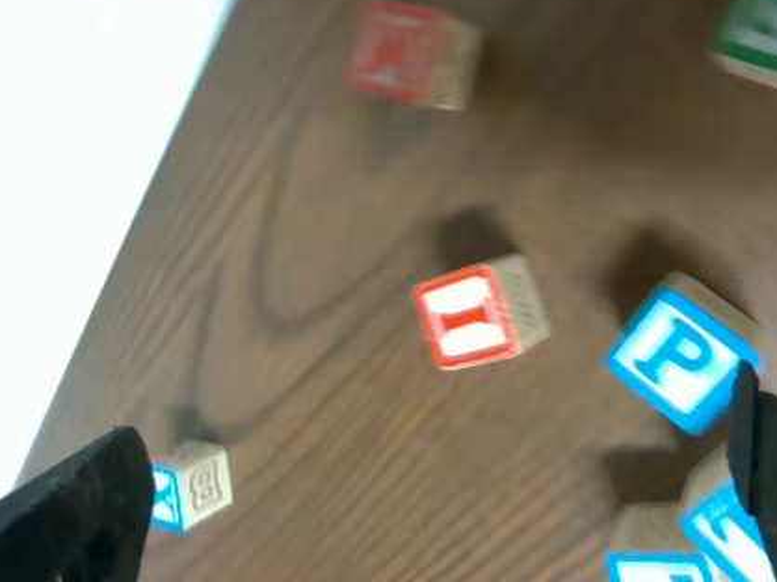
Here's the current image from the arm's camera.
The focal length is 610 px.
Estimate how far the ball-picture cube located at 684,346 sits to the left or right of the gripper tips. [centimetres] Roughly is fine. Return JSON. Count left as positive. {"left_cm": -7}
How far forward along the approach axis does the ball-picture cube located at 684,346 sit relative to the gripper's fingertips (centimetres)? Roughly is fine. Return JSON. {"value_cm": 6}
